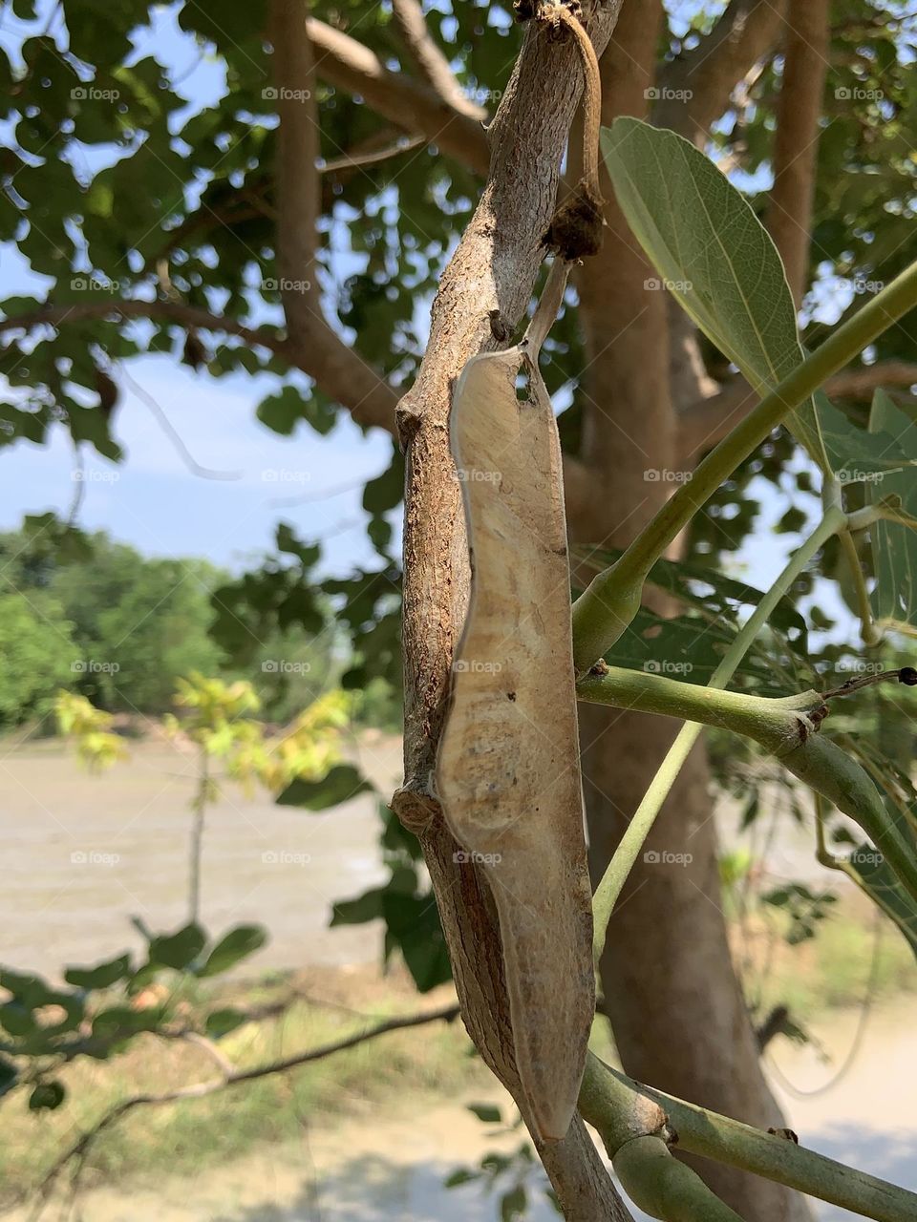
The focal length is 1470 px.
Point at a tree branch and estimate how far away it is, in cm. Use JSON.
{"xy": [227, 1082], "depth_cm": 61.4}
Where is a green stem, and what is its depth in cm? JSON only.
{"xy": [694, 728], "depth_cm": 26.3}
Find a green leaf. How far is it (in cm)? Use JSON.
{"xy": [712, 257], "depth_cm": 25.7}
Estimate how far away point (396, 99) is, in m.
0.60
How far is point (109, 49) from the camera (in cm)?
57.7
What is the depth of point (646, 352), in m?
0.59
